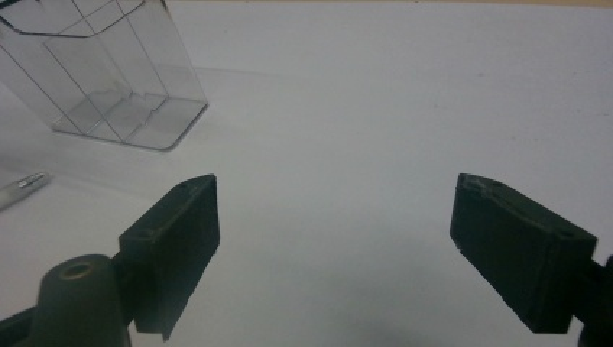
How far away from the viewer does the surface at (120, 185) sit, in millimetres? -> 203 mm
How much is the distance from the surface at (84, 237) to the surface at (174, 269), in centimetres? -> 14.7 cm
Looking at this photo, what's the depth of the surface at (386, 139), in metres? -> 0.197 m
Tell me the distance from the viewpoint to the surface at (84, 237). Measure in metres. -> 0.179 m
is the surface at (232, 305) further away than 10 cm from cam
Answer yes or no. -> Yes
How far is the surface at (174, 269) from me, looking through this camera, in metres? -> 0.070 m
